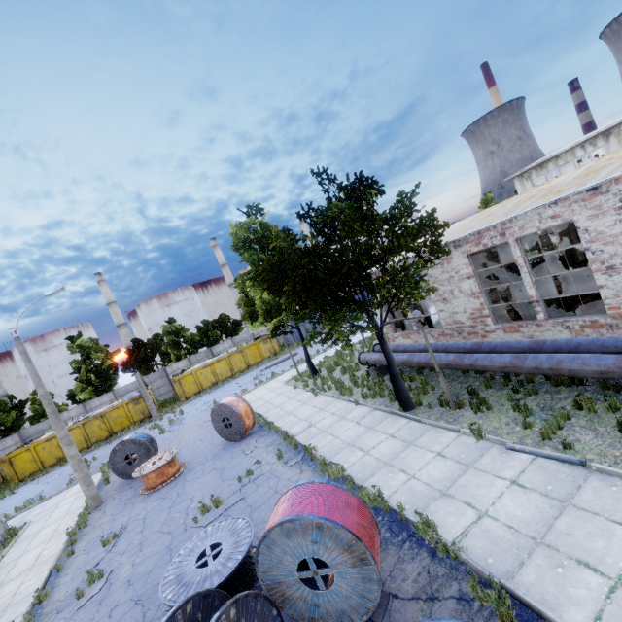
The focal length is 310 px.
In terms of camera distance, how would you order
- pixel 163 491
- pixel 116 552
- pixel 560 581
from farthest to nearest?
pixel 163 491 → pixel 116 552 → pixel 560 581

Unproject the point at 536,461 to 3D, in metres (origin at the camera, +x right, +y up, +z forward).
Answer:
(4.94, -3.28, 6.80)

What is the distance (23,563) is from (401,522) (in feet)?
49.0

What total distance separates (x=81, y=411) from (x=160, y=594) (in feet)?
118

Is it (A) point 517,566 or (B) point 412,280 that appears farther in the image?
(B) point 412,280

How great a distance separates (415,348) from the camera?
13.9m

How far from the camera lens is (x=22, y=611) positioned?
9070 millimetres

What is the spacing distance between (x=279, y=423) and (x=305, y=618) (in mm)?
10099

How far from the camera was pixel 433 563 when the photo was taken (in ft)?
18.3

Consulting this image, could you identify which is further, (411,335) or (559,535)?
(411,335)

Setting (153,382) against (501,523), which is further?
(153,382)

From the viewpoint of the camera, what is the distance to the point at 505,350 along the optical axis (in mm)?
10172

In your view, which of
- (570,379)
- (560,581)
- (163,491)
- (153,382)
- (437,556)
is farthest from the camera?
(153,382)

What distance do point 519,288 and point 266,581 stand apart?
49.6 feet

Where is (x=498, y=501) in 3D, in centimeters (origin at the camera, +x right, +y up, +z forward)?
(376, -382, 625)

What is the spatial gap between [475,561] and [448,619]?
6.06 ft

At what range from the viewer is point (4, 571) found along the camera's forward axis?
39.2 ft

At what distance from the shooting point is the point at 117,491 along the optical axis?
602 inches

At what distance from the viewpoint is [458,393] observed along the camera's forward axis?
36.1ft

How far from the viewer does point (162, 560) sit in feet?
28.7

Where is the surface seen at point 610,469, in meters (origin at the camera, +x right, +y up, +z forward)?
(5.54, -2.94, 5.75)

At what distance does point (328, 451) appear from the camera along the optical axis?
10766 mm

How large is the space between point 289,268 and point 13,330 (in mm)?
14271
